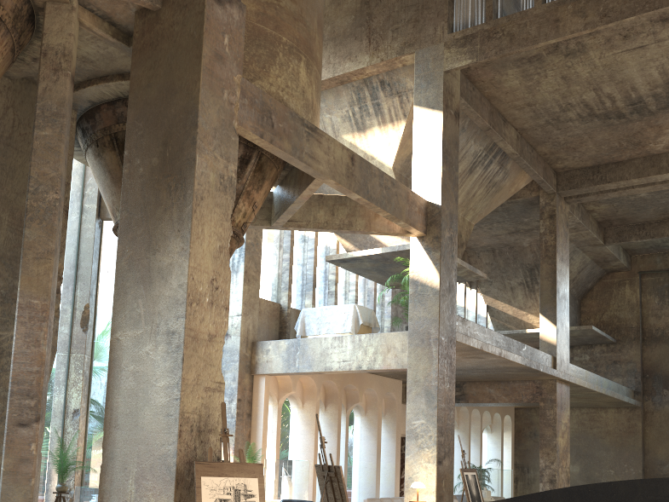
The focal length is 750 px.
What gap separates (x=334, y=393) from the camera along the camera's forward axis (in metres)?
18.1

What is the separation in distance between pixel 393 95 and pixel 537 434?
1709cm

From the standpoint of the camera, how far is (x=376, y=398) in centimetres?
1963

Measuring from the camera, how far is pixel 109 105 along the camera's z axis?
1055 cm

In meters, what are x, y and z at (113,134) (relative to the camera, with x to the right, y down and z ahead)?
(-3.07, -1.61, 10.62)

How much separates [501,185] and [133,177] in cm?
1341

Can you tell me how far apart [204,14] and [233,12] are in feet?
1.56

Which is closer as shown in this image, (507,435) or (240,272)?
(240,272)

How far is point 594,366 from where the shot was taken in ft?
90.7

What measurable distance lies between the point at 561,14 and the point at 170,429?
10.2 m

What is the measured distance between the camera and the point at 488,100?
1689cm

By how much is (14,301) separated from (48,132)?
267cm

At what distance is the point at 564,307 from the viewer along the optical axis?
2026cm

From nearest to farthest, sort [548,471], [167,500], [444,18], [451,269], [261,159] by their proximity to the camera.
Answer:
[167,500]
[261,159]
[451,269]
[444,18]
[548,471]

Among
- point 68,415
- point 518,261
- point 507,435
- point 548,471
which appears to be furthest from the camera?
point 507,435

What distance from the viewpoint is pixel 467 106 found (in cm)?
1594

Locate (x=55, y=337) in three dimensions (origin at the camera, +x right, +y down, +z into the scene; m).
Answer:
(-3.78, 1.17, 9.95)

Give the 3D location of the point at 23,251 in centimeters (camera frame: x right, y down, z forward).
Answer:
(-318, 0, 760)

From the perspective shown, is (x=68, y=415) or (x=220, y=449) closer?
(x=220, y=449)

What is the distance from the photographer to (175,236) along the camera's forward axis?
24.6 ft

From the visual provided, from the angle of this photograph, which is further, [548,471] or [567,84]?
[548,471]

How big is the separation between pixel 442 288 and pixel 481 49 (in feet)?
14.2

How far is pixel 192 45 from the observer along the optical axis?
26.3ft
